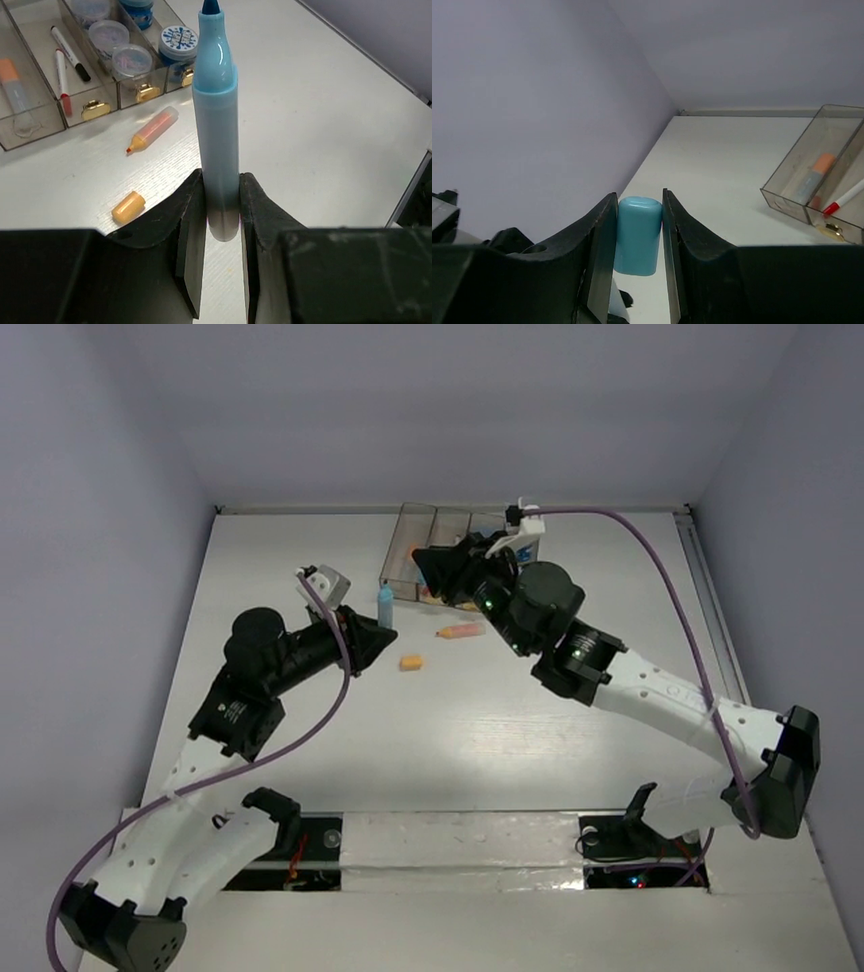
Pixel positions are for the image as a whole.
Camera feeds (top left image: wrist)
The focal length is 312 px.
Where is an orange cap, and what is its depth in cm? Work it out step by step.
Pixel: (128, 207)
Opposite edges: (114, 222), (142, 196)
Size in the image = √((142 - 114)² + (222 - 196)²) = 38 px
Real size ≈ 4.7 cm
Distance from the camera = focal length × real size / size in the image = 312 × 4.7 / 38 = 38.6 cm
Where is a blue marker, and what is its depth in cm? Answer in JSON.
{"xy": [216, 123], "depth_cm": 9.9}
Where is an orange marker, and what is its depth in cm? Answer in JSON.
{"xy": [153, 129], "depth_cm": 46.2}
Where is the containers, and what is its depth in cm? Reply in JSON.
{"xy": [27, 134], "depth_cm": 40.0}
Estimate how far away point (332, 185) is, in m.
0.515
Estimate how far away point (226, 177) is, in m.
0.116
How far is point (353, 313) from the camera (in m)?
0.030
